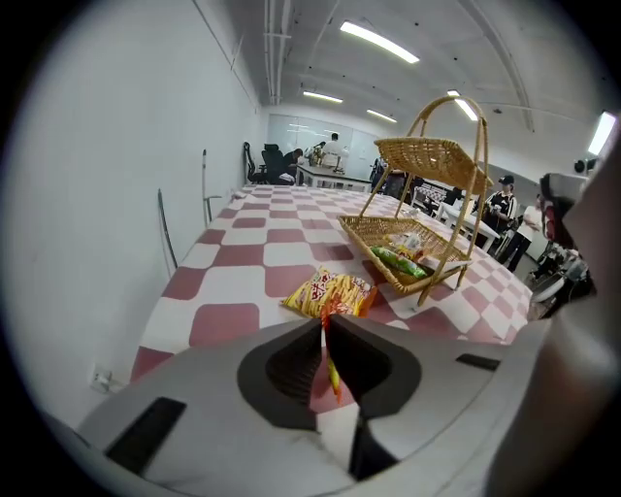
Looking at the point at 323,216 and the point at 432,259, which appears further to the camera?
the point at 323,216

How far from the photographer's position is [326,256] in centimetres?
28.1

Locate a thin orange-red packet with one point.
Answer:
(336, 381)

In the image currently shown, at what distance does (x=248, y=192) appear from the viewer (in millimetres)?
593

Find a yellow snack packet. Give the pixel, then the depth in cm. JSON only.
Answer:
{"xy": [329, 292], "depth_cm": 16.6}

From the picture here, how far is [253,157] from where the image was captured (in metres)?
2.886

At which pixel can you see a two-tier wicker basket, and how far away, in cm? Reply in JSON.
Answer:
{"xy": [439, 158], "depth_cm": 13.4}

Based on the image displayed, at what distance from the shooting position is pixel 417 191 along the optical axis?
3920 millimetres

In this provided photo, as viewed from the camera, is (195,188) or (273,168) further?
(273,168)

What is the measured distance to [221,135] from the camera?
1361 mm

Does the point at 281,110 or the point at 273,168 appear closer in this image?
the point at 273,168

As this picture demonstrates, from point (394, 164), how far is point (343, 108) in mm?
6014

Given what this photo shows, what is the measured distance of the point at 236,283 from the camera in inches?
7.45

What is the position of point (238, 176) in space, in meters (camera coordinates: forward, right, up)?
(2.321, -1.524, 1.227)

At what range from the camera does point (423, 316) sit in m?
0.180

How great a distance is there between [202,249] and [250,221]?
0.147 metres

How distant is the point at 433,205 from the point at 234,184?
4.468 meters

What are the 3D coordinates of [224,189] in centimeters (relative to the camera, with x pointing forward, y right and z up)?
(172.9, -133.4, 73.7)

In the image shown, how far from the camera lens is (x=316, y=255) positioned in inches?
10.94

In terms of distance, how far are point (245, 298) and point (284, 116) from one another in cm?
584.4
